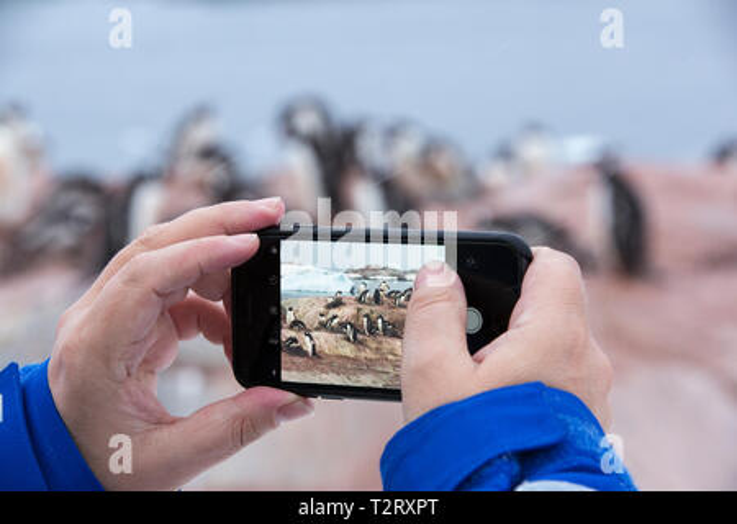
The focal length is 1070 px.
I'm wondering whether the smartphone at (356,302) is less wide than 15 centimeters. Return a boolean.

True

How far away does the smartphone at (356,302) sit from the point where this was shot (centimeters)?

I'd say 48.4 centimeters.

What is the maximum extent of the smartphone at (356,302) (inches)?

Best guess, 5.4 inches.

